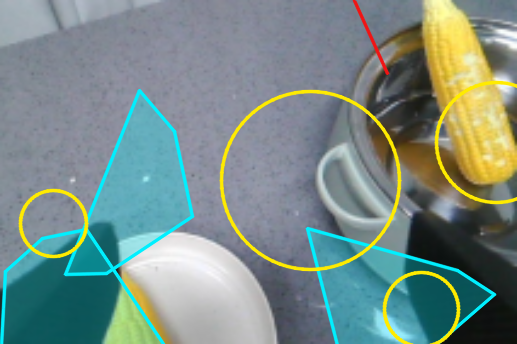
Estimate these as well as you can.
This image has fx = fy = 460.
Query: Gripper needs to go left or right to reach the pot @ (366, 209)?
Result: right
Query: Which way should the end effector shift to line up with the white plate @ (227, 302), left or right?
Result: left
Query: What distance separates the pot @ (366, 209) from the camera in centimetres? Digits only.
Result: 34.8
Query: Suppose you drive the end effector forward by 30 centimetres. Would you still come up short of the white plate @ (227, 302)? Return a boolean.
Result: False
